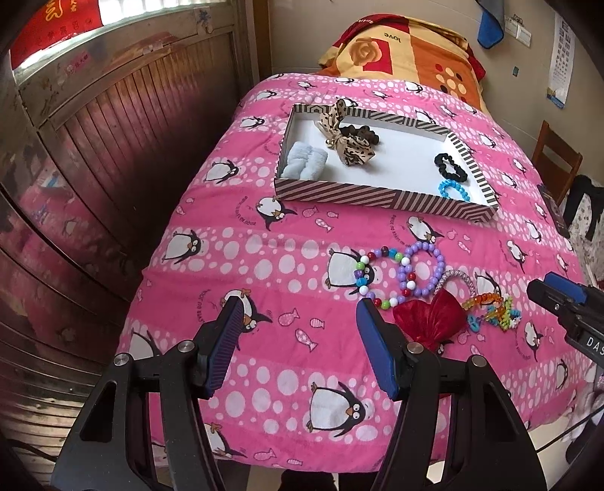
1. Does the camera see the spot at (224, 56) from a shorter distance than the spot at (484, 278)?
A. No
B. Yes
A. No
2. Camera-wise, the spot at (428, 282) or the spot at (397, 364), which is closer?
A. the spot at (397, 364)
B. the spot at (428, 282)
A. the spot at (397, 364)
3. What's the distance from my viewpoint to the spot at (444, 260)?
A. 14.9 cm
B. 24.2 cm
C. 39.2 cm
B. 24.2 cm
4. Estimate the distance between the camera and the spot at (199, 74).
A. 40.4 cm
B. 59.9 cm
A. 40.4 cm
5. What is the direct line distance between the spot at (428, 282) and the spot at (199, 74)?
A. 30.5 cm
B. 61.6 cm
B. 61.6 cm
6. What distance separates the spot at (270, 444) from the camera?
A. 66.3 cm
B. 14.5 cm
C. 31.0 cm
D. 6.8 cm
B. 14.5 cm
